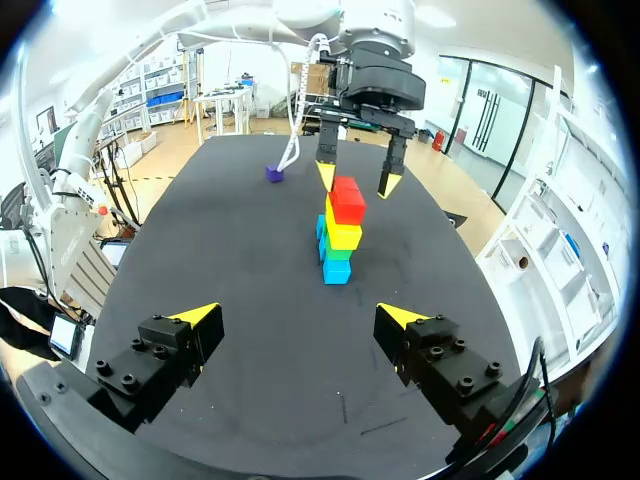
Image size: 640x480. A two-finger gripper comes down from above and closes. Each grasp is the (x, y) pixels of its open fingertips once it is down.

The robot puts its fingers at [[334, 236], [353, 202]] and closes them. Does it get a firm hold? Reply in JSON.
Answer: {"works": false, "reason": "blocked"}

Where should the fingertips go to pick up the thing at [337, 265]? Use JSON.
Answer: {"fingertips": [[321, 213], [365, 217]]}

